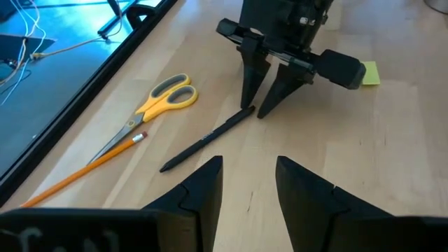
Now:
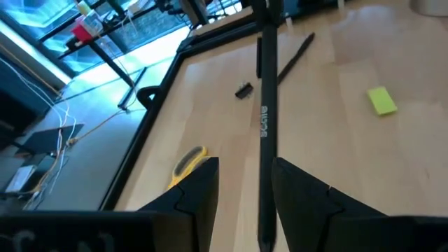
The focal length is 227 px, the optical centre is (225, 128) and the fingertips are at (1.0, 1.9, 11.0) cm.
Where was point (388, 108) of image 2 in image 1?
[372, 80]
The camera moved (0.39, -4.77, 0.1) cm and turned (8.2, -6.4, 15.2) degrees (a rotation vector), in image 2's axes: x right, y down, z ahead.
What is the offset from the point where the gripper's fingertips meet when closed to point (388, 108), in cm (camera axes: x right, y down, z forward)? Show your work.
Same point in image 1: (372, 80)
Lens distortion: small
Corrected for the turn = (372, 80) rotated by (-8.2, 6.4, -15.2) degrees = (390, 69)
Parallax in y = 69 - 108 = -39 px
Pixels from centre = 69 - 128 = -59 px
Depth = (focal length * move down - pixels from centre * move ahead) / parallax = (227 * (-4.77) - (-59) * 0.1) / (-39) = (-1082.79 - (-5.9)) / (-39) = -1076.89 / (-39) = 27.6 cm
Right of the camera = (x - centre x) * depth / focal length = (388 - 225) * 27.6 / 227 = 19.8 cm
Down from the camera = (y - centre y) * depth / focal length = (108 - 128) * 27.6 / 227 = -2.4 cm
From the fingertips = (right, down, depth) - fingertips = (19.8, -2.4, 27.6) - (1.0, 1.9, 11.0) = (18.8, -4.3, 16.6) cm
Between the fingers? no
